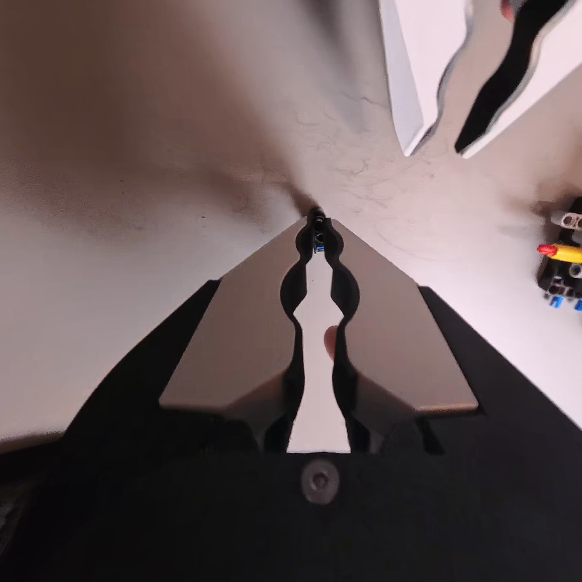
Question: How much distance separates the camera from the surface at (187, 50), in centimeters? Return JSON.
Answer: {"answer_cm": 13.2}

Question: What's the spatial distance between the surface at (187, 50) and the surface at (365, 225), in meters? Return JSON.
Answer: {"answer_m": 0.113}

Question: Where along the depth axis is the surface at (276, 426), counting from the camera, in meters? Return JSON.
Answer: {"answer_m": 0.225}

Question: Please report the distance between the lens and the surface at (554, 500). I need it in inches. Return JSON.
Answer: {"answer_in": 2.0}

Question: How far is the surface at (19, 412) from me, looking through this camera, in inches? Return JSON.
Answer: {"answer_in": 8.7}

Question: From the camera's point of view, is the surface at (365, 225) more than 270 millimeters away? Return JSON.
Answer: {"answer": false}

